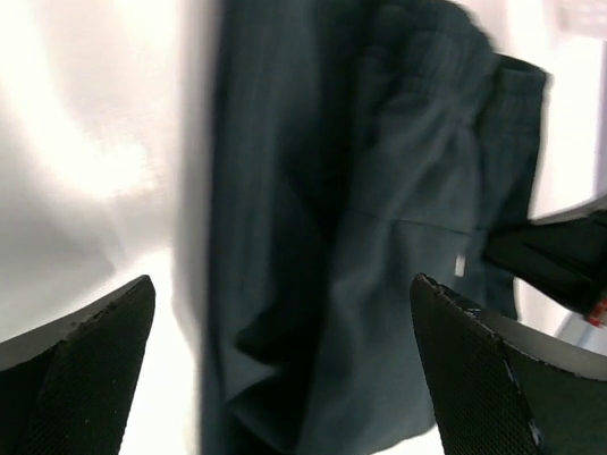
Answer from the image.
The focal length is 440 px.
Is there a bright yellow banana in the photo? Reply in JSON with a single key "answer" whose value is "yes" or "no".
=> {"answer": "no"}
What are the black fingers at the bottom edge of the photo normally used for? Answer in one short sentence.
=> They are normally used for gripping and picking up objects.
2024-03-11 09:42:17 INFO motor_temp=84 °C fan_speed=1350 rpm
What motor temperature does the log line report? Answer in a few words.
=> 84 °C
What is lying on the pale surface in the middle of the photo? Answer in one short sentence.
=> A dark, folded piece of fabric is lying on the pale surface.
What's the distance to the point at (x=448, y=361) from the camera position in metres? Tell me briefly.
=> The point at (x=448, y=361) is at a depth of 0.112 metres.
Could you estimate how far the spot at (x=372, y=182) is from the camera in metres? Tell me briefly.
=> The spot at (x=372, y=182) is at a depth of 0.182 metres.
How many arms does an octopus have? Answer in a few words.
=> Eight arms
